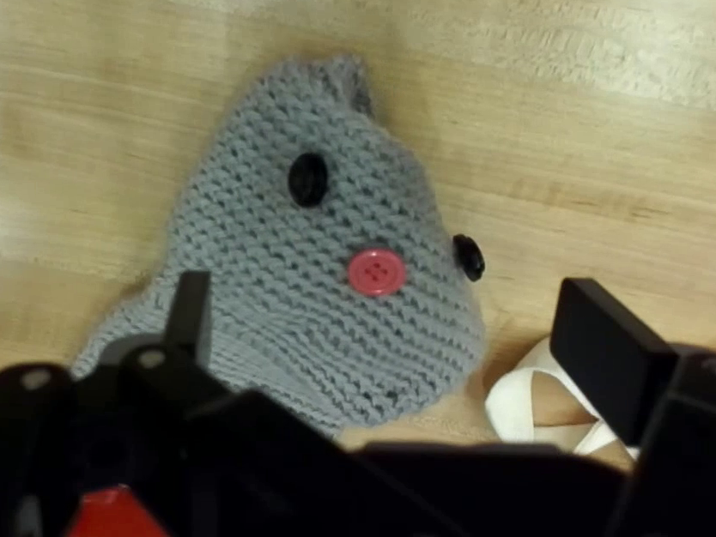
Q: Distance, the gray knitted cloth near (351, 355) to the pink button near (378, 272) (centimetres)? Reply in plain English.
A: The gray knitted cloth near (351, 355) and the pink button near (378, 272) sit about 4.6 centimeters from each other.
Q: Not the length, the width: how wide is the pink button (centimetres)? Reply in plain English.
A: The real width of the pink button is roughly 1.9 centimeters.
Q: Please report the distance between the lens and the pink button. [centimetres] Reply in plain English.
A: In camera coordinates, the pink button has a depth of 21.0 centimeters.
